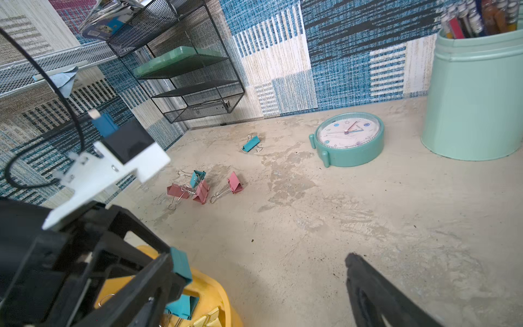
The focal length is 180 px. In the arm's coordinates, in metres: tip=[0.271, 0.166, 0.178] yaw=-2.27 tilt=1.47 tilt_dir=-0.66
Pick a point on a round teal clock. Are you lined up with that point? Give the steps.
Round teal clock: at (347, 138)
Going straight down, the gripper lands: below the image
Offset right in the image ≈ 0.138 m
Offset up in the image ≈ 0.271 m
Image right, in the arm's axes = (cos(yaw), sin(yaw)) = (cos(-2.27), sin(-2.27)) = (-0.644, -0.765)
Image up, in the arm's axes = (-sin(yaw), cos(yaw)) = (0.765, -0.644)
Move = offset right · image right + offset up · image up = 0.138 · (-0.644, -0.765) + 0.271 · (0.765, -0.644) = (0.118, -0.280) m
New position = tip + move = (0.271, 0.166) + (0.118, -0.280) = (0.389, -0.114) m
Distance to move = √(0.118² + (-0.280)²) = 0.304 m
Lined up (within 0.02 m)? 0.304 ≥ 0.02, so no
